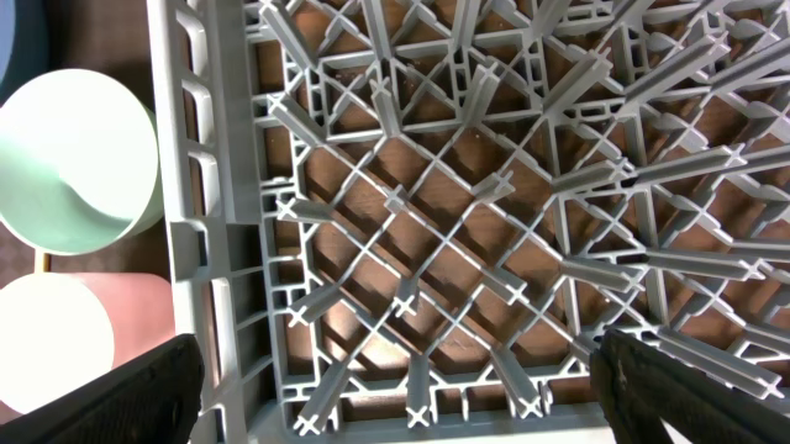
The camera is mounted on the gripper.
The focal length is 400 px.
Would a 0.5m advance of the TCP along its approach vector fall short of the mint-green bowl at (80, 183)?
No.
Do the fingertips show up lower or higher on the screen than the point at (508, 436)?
Higher.
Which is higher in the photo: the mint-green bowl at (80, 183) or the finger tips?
The mint-green bowl at (80, 183).
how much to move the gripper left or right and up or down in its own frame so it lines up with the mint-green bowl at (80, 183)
Left by 23.5cm, down by 2.7cm.
